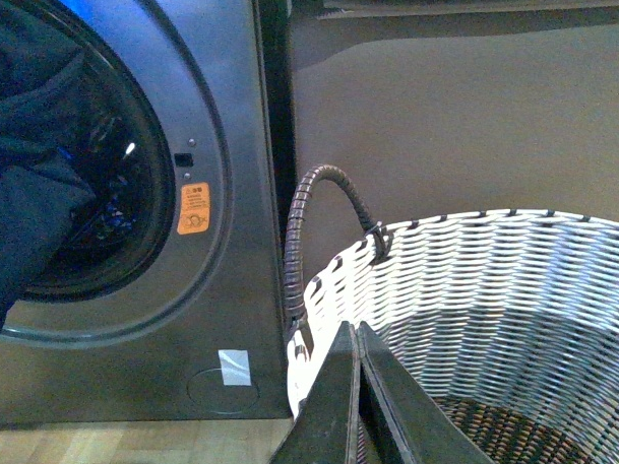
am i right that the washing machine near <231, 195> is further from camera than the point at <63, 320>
no
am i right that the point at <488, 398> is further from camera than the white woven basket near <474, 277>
yes
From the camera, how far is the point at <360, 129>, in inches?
Around 16.3 inches.
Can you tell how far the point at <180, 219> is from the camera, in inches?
Approximately 18.0 inches.
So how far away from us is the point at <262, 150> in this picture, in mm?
I'd say 413 millimeters.
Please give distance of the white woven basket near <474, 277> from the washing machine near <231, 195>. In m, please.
0.276 meters or so.
